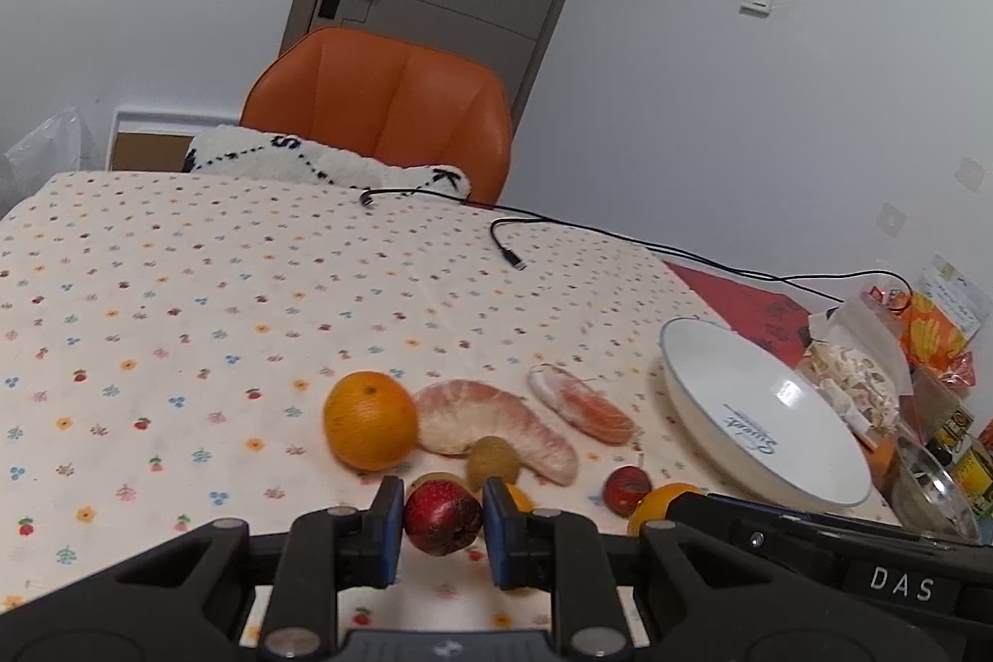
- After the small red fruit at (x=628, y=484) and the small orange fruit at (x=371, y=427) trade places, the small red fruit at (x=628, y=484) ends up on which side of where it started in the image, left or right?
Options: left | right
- left
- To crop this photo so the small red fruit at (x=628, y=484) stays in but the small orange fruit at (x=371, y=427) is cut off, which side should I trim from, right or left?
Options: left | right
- left
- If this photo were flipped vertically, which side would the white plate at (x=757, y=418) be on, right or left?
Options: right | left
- right
